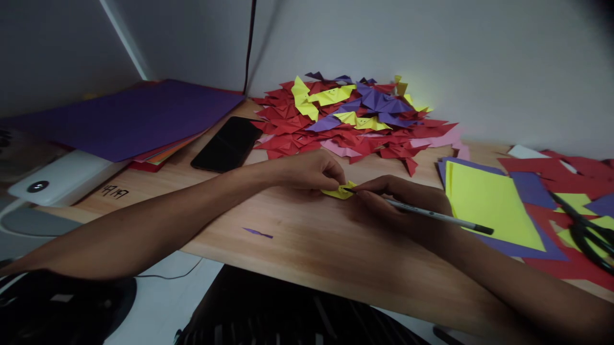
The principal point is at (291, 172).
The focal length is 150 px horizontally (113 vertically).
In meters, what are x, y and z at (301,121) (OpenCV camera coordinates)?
(0.019, -0.128, 0.285)

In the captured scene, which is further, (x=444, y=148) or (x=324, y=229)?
(x=444, y=148)

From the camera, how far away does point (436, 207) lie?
0.15 metres

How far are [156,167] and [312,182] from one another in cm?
24.9

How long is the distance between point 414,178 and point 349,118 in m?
0.18

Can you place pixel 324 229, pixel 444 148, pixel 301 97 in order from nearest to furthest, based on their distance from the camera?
pixel 324 229 < pixel 301 97 < pixel 444 148

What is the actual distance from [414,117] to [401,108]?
0.05 metres

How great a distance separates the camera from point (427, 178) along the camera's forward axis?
260 millimetres

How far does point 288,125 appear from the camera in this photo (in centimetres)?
27.7

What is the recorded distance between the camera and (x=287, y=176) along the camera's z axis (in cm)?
16.3

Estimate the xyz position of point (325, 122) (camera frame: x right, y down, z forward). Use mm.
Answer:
(59, -116, 264)

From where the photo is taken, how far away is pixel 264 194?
22.7 centimetres

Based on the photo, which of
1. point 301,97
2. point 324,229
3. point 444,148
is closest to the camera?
point 324,229

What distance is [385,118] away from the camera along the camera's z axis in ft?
0.86

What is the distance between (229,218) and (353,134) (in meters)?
0.28

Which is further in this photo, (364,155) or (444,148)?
(444,148)

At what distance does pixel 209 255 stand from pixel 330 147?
0.907ft

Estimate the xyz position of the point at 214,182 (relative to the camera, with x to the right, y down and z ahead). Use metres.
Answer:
(-0.078, 0.013, 0.155)

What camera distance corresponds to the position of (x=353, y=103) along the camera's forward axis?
0.26 m

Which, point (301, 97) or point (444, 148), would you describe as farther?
point (444, 148)

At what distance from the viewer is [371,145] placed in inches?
10.91

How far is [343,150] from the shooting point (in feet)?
0.91

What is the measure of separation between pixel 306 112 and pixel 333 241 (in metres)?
0.27
